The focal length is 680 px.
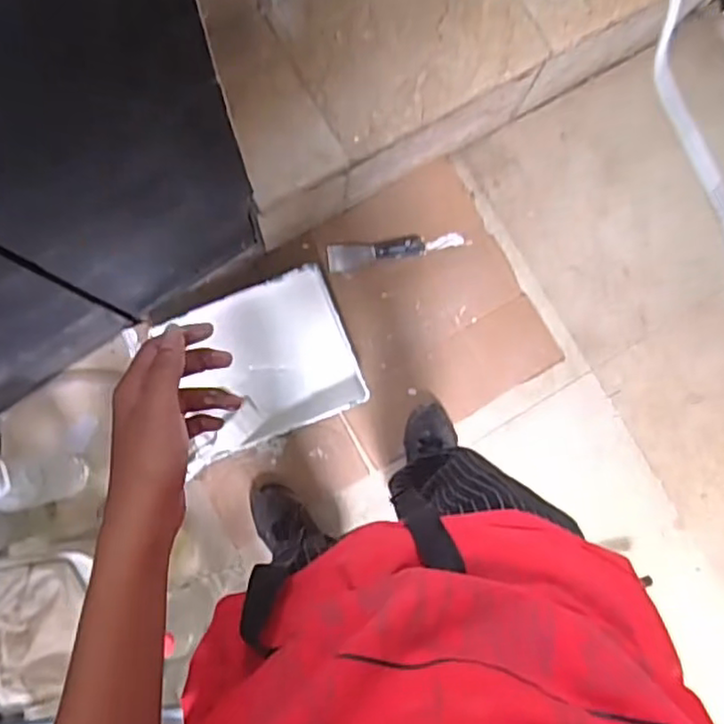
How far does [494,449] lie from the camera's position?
137.7cm

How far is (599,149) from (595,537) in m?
0.79

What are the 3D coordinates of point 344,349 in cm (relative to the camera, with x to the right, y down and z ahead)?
(-3.3, -2.2, 128.3)

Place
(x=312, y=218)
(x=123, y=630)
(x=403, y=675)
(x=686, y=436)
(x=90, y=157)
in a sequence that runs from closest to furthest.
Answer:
(x=403, y=675)
(x=123, y=630)
(x=90, y=157)
(x=312, y=218)
(x=686, y=436)

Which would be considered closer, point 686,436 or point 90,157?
point 90,157

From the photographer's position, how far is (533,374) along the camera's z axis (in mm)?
1363

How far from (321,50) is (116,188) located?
20.19 inches

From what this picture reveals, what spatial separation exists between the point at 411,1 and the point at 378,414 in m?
0.73

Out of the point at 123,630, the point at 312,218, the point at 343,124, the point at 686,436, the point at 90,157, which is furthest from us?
the point at 686,436

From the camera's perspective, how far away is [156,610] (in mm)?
384

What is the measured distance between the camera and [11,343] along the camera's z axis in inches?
41.15

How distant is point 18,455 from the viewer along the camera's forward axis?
4.251 feet

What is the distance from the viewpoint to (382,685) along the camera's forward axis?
12.57 inches

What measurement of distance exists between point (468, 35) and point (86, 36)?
0.78 metres

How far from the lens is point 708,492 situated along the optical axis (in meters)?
1.39

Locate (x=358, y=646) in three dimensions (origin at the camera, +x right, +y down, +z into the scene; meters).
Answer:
(-0.001, 0.135, 0.322)

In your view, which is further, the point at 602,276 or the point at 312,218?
the point at 602,276

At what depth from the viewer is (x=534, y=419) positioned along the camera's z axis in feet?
4.52

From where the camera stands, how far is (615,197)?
4.520 ft

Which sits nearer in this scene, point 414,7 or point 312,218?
point 414,7

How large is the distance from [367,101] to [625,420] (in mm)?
795

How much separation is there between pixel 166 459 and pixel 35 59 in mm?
350

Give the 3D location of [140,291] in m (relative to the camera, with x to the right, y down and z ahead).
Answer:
(-0.384, -0.122, 1.176)
